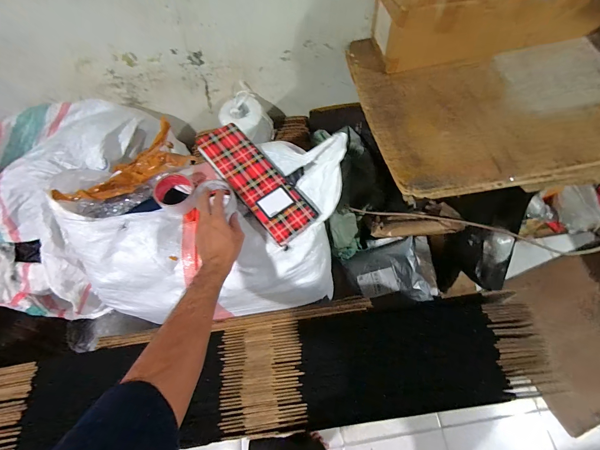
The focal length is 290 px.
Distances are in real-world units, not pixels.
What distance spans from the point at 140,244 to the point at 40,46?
2.688 feet

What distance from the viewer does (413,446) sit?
1134 mm

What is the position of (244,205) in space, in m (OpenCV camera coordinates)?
(-0.123, -0.043, 0.645)

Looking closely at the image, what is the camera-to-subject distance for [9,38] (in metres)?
0.854

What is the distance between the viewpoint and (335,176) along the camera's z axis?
0.638 metres

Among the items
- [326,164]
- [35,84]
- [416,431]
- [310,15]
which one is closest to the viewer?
[326,164]

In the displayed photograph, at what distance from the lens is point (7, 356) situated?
42.14 inches

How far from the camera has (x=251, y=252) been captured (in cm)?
63.2

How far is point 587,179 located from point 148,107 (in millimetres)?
1330

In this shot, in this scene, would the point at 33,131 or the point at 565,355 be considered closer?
the point at 33,131

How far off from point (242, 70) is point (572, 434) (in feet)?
6.024

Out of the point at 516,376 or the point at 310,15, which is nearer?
the point at 516,376

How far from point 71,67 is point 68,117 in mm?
197

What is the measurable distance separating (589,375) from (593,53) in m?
1.301

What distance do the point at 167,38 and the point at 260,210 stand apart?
2.150ft

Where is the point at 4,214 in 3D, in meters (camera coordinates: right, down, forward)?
(-0.791, -0.027, 0.777)

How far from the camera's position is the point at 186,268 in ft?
2.103

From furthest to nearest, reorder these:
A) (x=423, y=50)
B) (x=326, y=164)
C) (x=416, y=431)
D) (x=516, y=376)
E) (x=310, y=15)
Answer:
1. (x=416, y=431)
2. (x=310, y=15)
3. (x=423, y=50)
4. (x=516, y=376)
5. (x=326, y=164)

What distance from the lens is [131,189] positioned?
2.188 feet

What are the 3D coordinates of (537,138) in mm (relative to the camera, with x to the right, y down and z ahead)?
(583, -212, 713)

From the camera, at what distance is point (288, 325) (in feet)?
2.591

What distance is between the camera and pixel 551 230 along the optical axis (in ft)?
4.423

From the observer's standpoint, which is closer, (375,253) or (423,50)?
(423,50)
